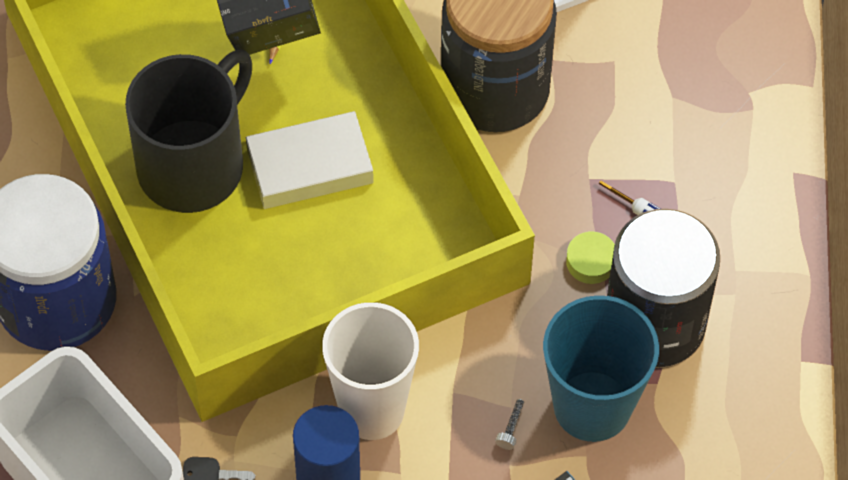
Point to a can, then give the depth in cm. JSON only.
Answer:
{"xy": [668, 277], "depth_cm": 192.9}

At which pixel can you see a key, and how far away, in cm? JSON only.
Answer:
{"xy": [211, 470], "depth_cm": 197.4}

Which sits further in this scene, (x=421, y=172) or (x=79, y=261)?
(x=421, y=172)

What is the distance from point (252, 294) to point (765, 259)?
376mm

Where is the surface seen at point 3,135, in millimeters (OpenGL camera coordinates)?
(-315, 78, -2106)

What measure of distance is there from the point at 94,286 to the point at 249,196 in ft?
0.54

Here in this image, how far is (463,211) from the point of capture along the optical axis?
2.07 m

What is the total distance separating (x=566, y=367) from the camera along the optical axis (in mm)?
1992

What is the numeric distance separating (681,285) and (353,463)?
0.26 m

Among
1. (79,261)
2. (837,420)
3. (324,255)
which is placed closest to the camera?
(79,261)

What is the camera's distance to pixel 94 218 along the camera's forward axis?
194.1cm

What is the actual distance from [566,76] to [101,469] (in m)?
0.47

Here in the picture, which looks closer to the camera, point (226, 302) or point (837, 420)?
point (226, 302)

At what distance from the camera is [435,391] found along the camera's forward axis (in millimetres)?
2008

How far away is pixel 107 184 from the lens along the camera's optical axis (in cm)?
200.0

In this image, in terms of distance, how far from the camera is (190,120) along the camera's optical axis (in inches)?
82.83

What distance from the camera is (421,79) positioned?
2088mm

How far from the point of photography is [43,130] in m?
2.11

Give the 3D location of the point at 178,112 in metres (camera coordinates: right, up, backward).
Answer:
(-0.182, 0.095, -2.092)
